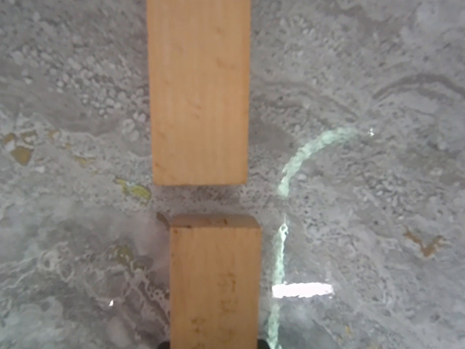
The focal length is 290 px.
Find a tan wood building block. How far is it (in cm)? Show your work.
Position in the image: (215, 288)
Opposite edges: (170, 333), (257, 333)
Size in pixels = 257 - 170 = 87 px
Physical size ≈ 2.4 cm
Distance = focal length · physical size / size in pixels = 290 · 2.4 / 87 = 8.0 cm
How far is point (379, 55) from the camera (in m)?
0.087
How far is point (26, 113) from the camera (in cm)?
8.3
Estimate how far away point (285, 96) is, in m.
0.087
